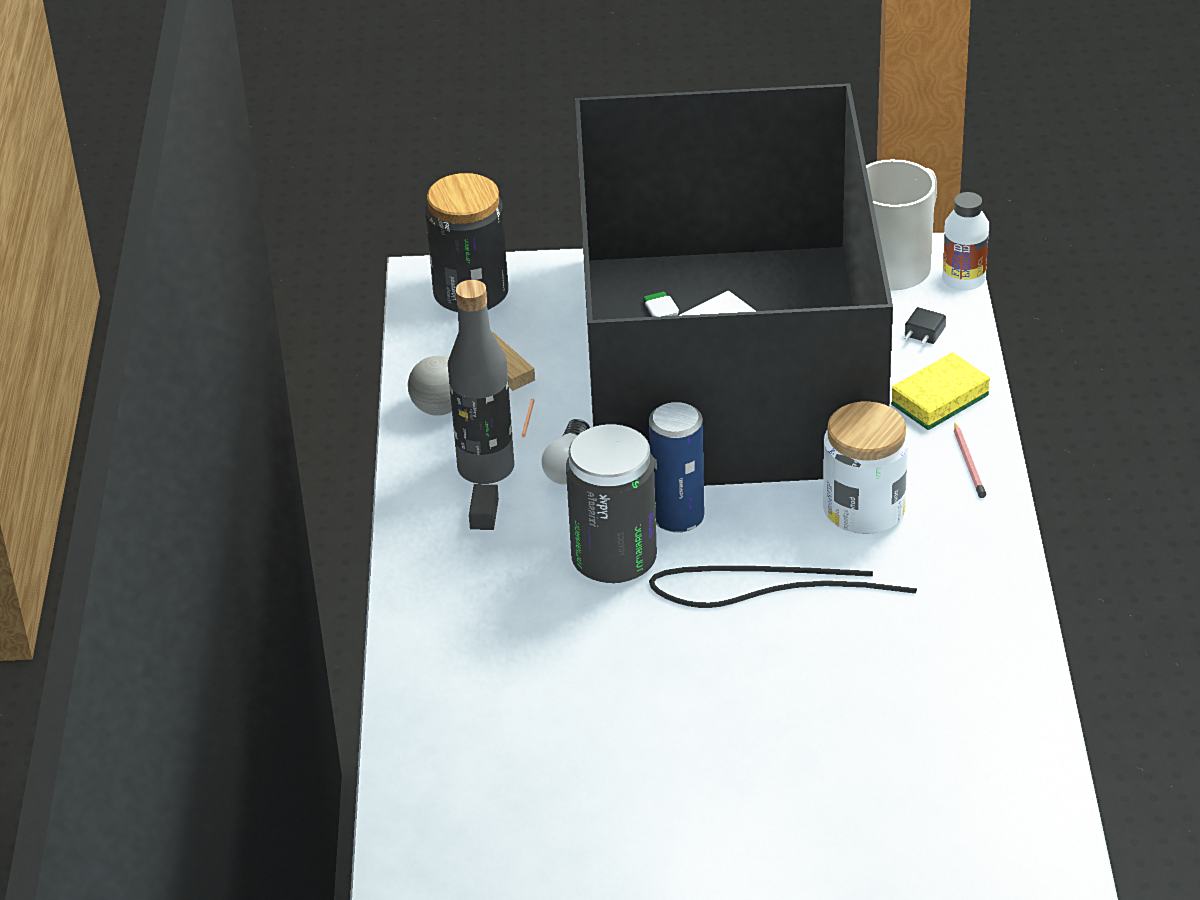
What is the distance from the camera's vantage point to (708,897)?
97.35 inches

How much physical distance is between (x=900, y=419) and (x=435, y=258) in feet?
1.960

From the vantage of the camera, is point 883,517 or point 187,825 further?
point 883,517

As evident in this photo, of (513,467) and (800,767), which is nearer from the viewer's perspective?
(800,767)

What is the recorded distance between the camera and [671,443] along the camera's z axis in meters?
2.757

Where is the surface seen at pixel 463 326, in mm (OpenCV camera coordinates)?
(-136, -123, 2795)

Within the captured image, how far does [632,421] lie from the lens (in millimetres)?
2832

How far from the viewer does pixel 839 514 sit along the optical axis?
9.237 feet

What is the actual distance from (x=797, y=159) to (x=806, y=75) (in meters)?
1.983

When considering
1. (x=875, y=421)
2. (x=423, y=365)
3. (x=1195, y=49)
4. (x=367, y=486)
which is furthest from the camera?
(x=1195, y=49)

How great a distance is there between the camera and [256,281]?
311.1 centimetres

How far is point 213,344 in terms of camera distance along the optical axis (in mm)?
2756

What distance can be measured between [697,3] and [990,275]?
3.225ft

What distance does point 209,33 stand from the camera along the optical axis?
282.4 cm

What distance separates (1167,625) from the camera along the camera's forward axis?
394.9cm

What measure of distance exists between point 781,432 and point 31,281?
1614 millimetres

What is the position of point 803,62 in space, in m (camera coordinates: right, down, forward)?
(0.369, -0.703, 5.089)
